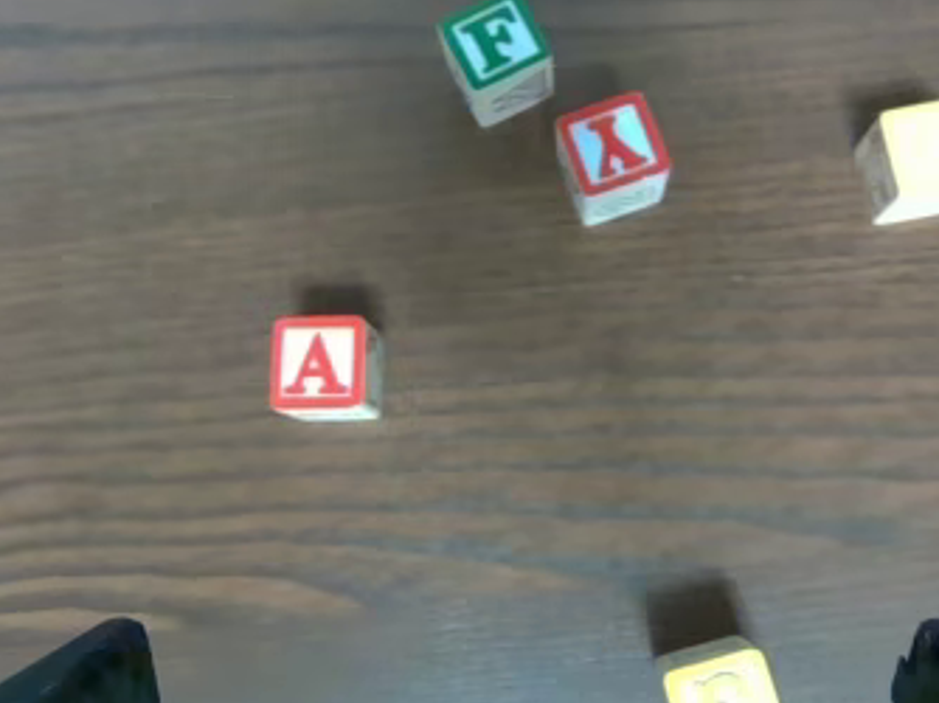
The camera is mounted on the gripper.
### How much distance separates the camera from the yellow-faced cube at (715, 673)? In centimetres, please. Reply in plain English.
From the lens, the yellow-faced cube at (715, 673) is about 26.7 cm away.

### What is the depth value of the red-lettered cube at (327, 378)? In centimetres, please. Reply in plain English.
The red-lettered cube at (327, 378) appears at a camera distance of 28.9 cm.

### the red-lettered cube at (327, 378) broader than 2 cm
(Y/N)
Y.

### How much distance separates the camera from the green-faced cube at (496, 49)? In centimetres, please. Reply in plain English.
Seen from the camera, the green-faced cube at (496, 49) lies at a depth of 30.6 cm.

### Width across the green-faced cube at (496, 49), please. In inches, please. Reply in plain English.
The breadth of the green-faced cube at (496, 49) is about 1.3 in.

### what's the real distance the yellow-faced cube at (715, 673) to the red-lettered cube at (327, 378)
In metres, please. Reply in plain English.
From the yellow-faced cube at (715, 673) to the red-lettered cube at (327, 378) it is 0.147 m.

